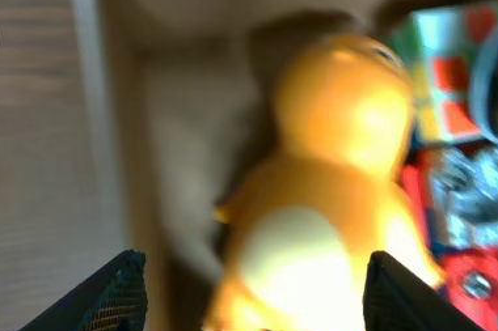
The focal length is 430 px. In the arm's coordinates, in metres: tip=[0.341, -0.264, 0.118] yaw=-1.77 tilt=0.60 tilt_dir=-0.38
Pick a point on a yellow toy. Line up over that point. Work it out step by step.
Yellow toy: pixel (316, 211)
Going straight down, the gripper lands at: (215, 223)
Offset right in the image: about 0.035 m
Offset up in the image: about 0.010 m
Image right, in the arm's axes = (cos(yaw), sin(yaw)) = (cos(-1.77), sin(-1.77)) = (-0.198, -0.980)
Image up, in the arm's axes = (-sin(yaw), cos(yaw)) = (0.980, -0.198)
Move = offset right * image right + offset up * image up = 0.035 * (-0.198, -0.980) + 0.010 * (0.980, -0.198) = (0.003, -0.036) m
New position = tip + move = (0.341, -0.264) + (0.003, -0.036) = (0.344, -0.300) m
Distance to move = sqrt(0.003^2 + (-0.036)^2) = 0.036 m
Already lined up (within 0.02 m)? 0.036 >= 0.02, so no
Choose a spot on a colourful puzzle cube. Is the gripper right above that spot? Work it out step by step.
Colourful puzzle cube: pixel (435, 41)
Going straight down, the gripper lands at: (215, 223)
Offset right in the image: about 0.090 m
Offset up in the image: about 0.083 m
Image right, in the arm's axes = (cos(yaw), sin(yaw)) = (cos(-1.77), sin(-1.77)) = (-0.198, -0.980)
Image up, in the arm's axes = (-sin(yaw), cos(yaw)) = (0.980, -0.198)
Move = offset right * image right + offset up * image up = 0.090 * (-0.198, -0.980) + 0.083 * (0.980, -0.198) = (0.064, -0.105) m
New position = tip + move = (0.341, -0.264) + (0.064, -0.105) = (0.405, -0.369) m
Distance to move = sqrt(0.064^2 + (-0.105)^2) = 0.123 m
Lined up (within 0.02 m)? 0.123 >= 0.02, so no
